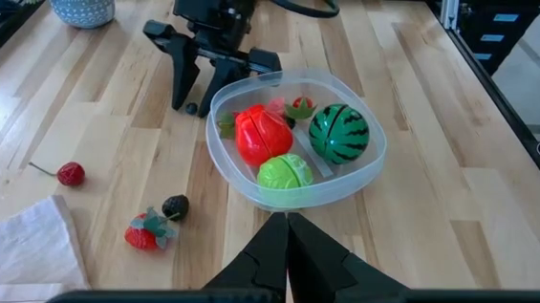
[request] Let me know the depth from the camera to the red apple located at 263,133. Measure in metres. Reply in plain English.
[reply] The red apple located at 263,133 sits 0.305 metres from the camera.
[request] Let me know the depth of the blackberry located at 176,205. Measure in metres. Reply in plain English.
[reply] The blackberry located at 176,205 sits 0.294 metres from the camera.
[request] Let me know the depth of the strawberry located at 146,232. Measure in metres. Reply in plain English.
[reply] The strawberry located at 146,232 sits 0.274 metres from the camera.
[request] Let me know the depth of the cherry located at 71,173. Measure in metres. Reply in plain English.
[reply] The cherry located at 71,173 sits 0.313 metres from the camera.
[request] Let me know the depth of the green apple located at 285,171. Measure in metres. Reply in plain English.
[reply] The green apple located at 285,171 sits 0.286 metres from the camera.
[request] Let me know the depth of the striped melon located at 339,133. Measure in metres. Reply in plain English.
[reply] The striped melon located at 339,133 sits 0.301 metres from the camera.
